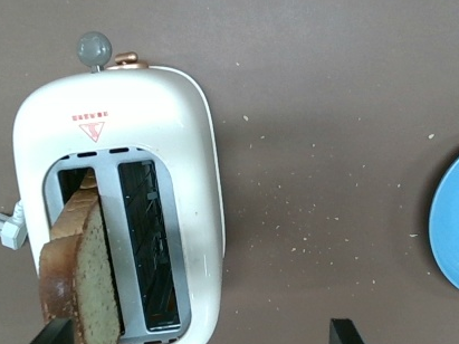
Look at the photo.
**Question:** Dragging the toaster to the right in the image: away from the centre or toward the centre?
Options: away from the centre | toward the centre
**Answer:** toward the centre

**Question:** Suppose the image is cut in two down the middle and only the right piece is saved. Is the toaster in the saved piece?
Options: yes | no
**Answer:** no

